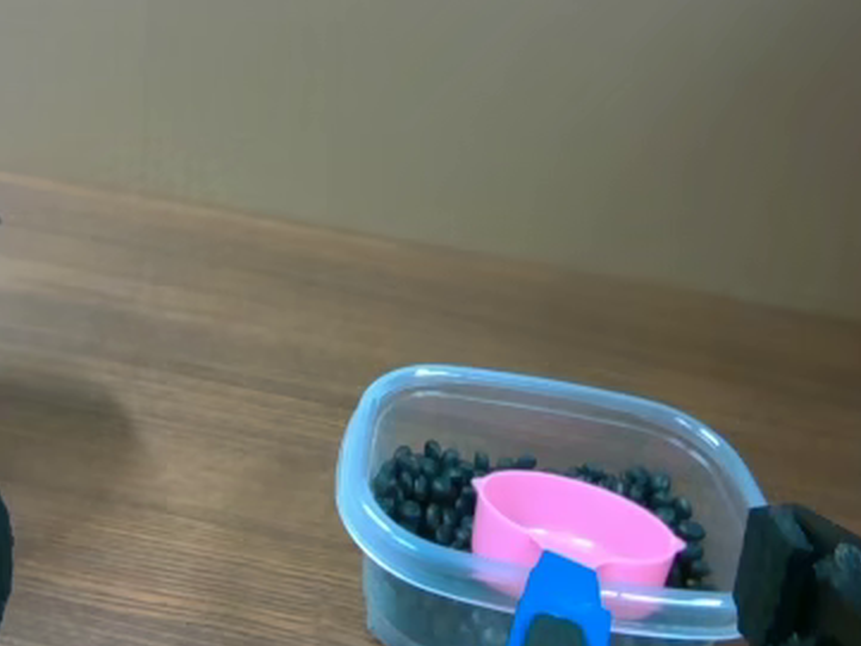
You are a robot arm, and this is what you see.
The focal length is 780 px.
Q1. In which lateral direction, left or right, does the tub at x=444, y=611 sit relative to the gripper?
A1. Right, judging by the image.

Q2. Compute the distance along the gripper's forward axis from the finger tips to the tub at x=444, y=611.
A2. Roughly 4.4 in.

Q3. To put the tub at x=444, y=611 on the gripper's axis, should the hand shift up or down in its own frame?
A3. Shift down.

